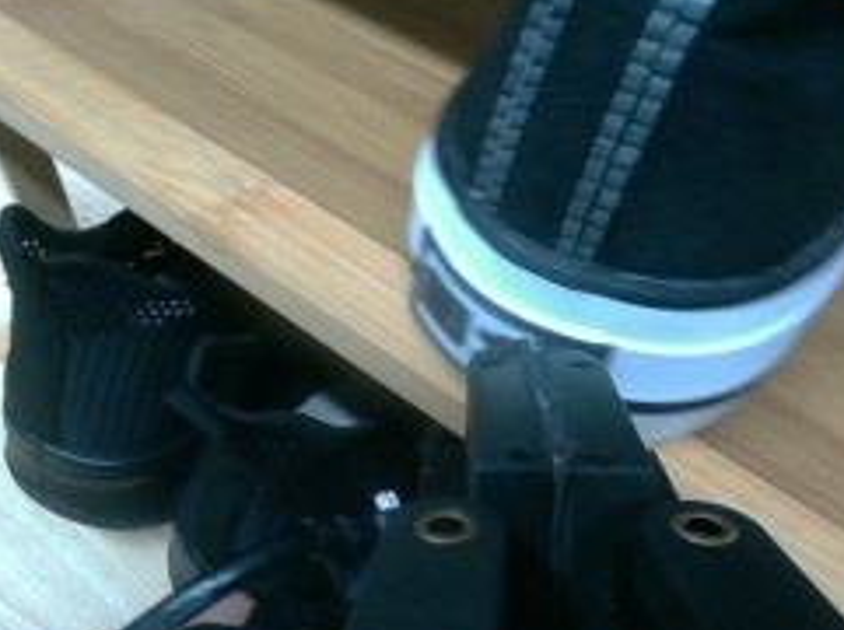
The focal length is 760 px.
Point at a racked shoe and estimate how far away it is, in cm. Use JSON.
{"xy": [117, 299], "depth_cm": 23.2}
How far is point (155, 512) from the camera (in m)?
0.287
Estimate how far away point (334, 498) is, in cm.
19.8
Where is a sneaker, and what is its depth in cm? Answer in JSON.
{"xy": [698, 103], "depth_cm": 9.5}
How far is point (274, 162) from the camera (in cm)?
15.9
